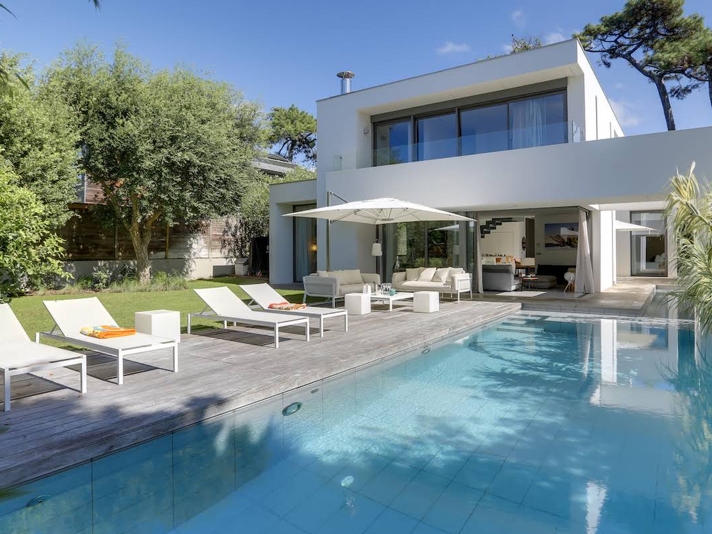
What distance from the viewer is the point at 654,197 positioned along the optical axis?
12120 mm

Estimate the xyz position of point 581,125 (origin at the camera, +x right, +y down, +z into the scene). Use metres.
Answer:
(5.39, -3.41, 13.13)

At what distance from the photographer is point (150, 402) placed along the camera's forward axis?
4.44 meters

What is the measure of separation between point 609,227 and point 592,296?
4.92 m

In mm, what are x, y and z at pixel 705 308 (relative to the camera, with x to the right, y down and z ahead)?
(4308, 519, 6881)

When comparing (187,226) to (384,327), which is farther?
(187,226)

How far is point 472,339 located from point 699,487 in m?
5.19

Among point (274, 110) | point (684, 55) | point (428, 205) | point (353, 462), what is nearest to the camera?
point (353, 462)

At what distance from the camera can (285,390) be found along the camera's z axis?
17.7ft

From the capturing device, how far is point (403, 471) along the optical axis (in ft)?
13.1

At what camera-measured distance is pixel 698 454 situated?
444 cm

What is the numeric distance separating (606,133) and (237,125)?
1185cm

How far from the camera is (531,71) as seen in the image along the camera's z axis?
1320 centimetres

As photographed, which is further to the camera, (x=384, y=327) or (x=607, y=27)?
(x=607, y=27)

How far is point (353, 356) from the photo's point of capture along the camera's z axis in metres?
6.55

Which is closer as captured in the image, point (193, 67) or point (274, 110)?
point (193, 67)

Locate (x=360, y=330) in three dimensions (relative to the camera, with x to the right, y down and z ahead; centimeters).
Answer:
(5, 104, 869)

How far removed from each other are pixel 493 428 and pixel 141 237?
15.4 metres

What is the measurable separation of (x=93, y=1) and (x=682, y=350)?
9233 mm

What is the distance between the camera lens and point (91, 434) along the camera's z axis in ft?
12.1

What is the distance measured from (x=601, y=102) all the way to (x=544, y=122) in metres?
3.41

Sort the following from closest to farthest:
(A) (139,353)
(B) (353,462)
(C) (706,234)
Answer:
1. (B) (353,462)
2. (A) (139,353)
3. (C) (706,234)

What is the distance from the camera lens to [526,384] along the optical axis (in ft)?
20.7
